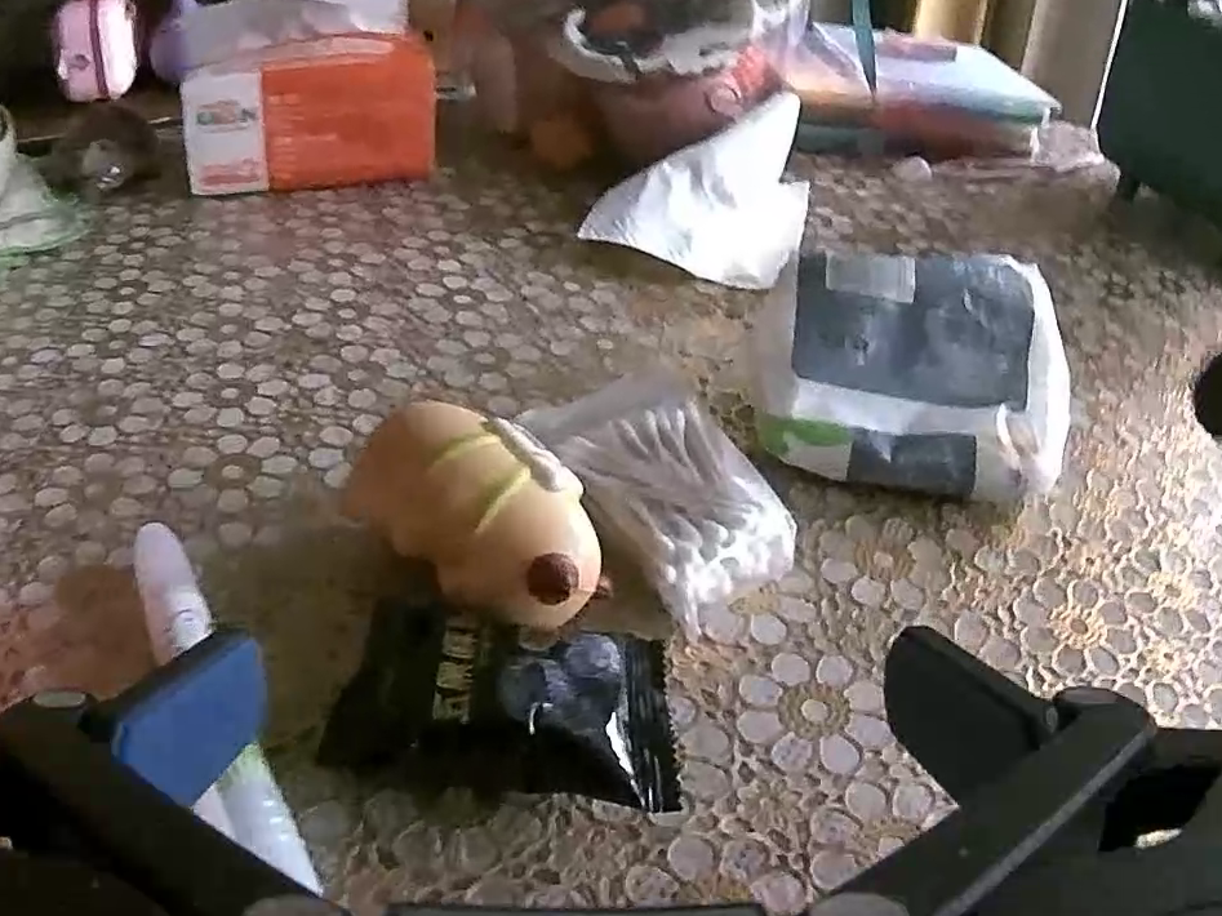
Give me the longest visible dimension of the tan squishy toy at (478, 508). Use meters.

Roughly 0.074 m

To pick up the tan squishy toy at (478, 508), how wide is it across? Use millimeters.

Roughly 44 mm

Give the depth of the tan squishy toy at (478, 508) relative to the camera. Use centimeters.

Roughly 24.0 cm

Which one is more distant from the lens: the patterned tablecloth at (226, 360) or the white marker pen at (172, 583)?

The patterned tablecloth

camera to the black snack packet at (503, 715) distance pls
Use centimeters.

Roughly 20.8 cm

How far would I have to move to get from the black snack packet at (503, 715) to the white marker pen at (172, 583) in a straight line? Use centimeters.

Roughly 10.3 cm

